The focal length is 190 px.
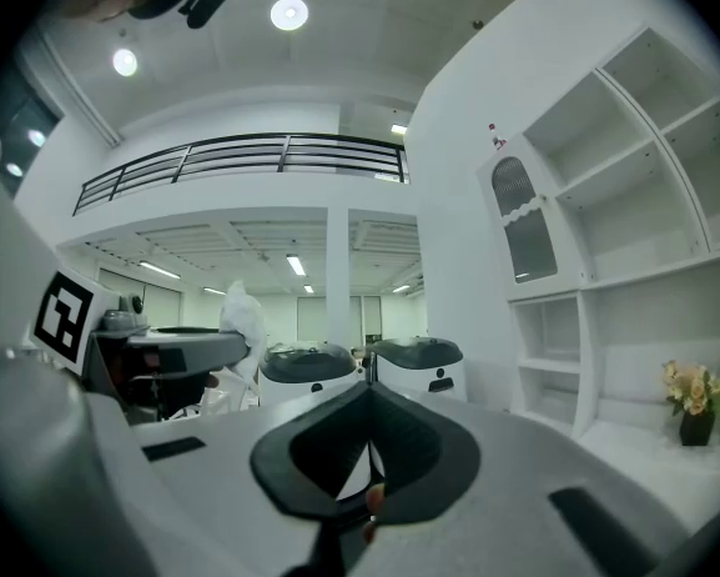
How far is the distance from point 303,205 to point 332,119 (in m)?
2.106

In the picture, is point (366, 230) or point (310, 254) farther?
point (310, 254)

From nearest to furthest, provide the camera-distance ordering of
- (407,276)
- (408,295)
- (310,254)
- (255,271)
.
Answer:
(310,254) → (255,271) → (407,276) → (408,295)

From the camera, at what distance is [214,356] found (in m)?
0.122

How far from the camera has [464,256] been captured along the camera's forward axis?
4.192 feet

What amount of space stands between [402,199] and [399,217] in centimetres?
21.7

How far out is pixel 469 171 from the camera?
113.0cm

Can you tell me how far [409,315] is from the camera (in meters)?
6.215

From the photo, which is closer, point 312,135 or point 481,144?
point 481,144

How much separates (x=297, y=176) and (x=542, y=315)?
233.4 cm

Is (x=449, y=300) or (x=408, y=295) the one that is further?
(x=408, y=295)

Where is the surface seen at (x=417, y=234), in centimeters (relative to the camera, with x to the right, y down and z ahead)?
(91.9, -88.0, 290.7)

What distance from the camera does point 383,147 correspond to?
2.370m

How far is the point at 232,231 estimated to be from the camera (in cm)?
239.5

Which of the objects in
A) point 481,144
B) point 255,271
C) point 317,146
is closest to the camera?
point 481,144

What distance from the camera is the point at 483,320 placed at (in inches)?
43.08

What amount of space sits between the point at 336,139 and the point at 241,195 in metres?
1.528

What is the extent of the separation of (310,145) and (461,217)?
2204 mm

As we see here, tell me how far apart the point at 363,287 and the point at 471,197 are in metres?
5.013

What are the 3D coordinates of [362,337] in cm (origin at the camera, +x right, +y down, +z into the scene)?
(7.5, 161.4, 606.5)

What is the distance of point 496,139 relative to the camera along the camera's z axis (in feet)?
2.154

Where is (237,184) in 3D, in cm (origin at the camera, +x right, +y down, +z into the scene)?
(-133.2, -112.7, 172.2)

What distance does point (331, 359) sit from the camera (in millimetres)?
915
